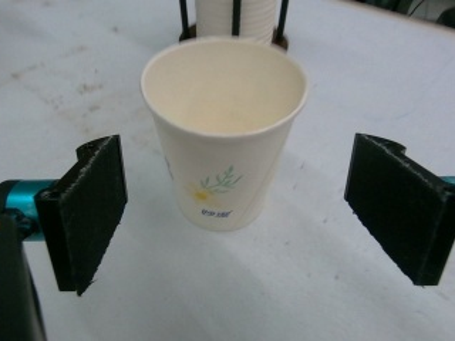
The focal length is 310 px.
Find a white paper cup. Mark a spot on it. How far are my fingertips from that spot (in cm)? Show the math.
Where the fingertips would meet: pixel (235, 188), depth: about 11.2 cm
White paper cup: pixel (223, 84), depth: about 15.7 cm
Forward = object depth - fingertip depth = 15.7 - 11.2 = 4.5 cm
Right of the fingertips: about -0.2 cm
Down from the fingertips: about -5.0 cm
Total distance = sqrt(forward^2 + right^2 + down^2) = sqrt(4.5^2 + (-0.2)^2 + (-5.0)^2) = 6.7 cm
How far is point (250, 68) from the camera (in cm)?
15.1
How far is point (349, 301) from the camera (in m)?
0.146
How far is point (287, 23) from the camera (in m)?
0.354
